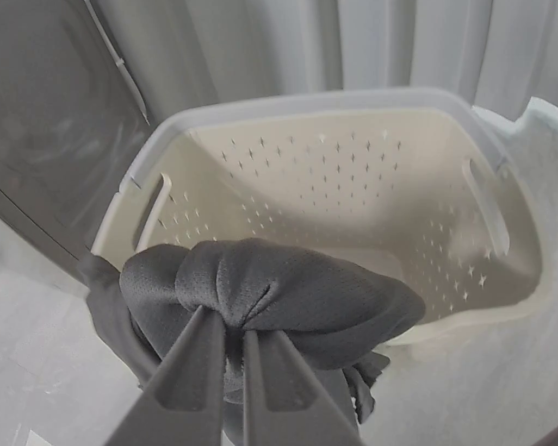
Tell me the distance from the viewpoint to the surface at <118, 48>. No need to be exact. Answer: It's about 50 cm away.
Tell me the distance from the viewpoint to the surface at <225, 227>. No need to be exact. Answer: It's about 51 cm away.
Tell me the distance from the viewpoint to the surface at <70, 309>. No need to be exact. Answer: It's about 59 cm away.
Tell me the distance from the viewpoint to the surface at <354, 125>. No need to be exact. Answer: It's about 34 cm away.
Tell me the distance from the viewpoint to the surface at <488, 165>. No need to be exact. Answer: It's about 25 cm away.
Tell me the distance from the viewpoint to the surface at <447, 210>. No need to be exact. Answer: It's about 35 cm away.
